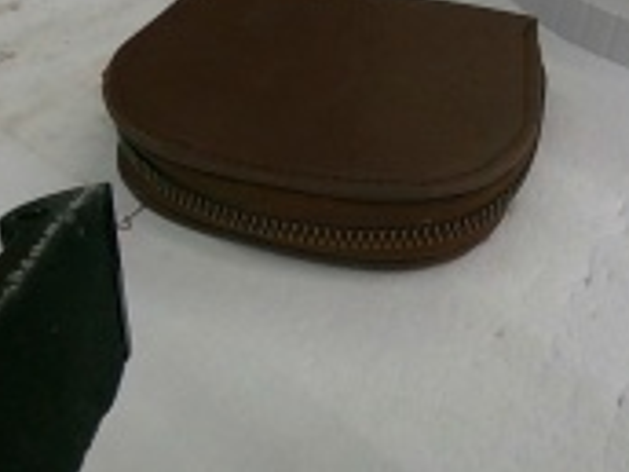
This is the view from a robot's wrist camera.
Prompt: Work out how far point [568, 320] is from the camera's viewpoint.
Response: 6.8 in.

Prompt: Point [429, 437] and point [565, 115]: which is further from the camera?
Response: Point [565, 115].

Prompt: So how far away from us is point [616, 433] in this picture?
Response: 6.0 in.

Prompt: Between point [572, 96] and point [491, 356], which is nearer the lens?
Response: Point [491, 356].

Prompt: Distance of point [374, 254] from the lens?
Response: 7.0 in.

